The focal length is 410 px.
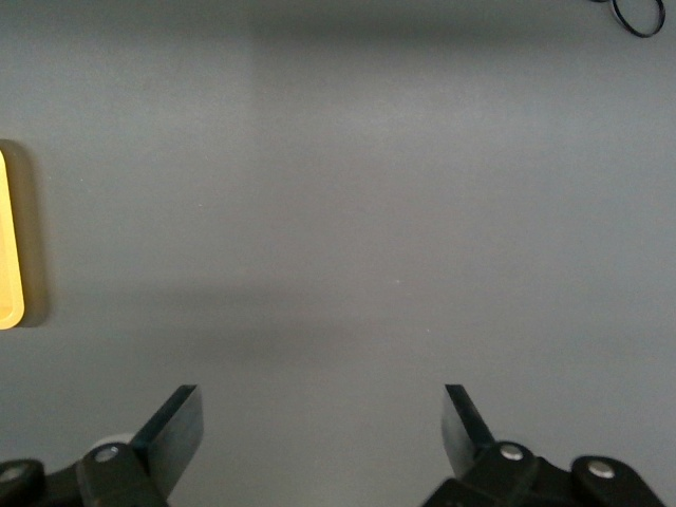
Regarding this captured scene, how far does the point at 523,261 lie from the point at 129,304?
1.860 feet

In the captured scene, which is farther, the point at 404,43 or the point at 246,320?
the point at 246,320

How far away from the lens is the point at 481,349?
599 mm

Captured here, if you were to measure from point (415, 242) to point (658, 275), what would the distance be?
1.157 ft

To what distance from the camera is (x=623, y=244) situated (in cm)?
56.9

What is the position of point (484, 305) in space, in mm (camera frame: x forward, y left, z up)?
(587, -206, -73)

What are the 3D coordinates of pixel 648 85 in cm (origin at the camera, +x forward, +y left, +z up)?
(52.9, -40.2, 22.2)

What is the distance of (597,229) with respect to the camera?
0.565m

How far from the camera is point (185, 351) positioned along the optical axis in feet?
1.973

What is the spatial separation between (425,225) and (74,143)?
1.601ft

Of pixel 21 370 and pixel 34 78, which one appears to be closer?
pixel 34 78

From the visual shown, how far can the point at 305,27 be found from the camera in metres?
0.518

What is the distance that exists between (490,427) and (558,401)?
4.27 inches

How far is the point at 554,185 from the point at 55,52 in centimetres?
68.2

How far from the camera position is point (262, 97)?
534mm

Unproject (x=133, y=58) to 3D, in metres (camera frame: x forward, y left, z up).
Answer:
(0.525, 0.269, 0.255)

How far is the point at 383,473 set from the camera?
2.100 feet

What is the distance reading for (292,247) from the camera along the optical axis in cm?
57.1

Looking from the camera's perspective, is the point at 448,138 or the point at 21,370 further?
the point at 21,370

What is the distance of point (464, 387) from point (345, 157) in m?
0.379

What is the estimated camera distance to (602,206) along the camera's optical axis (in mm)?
559

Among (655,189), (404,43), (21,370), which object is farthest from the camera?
(21,370)

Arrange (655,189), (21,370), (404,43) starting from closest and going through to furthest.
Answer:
(404,43)
(655,189)
(21,370)
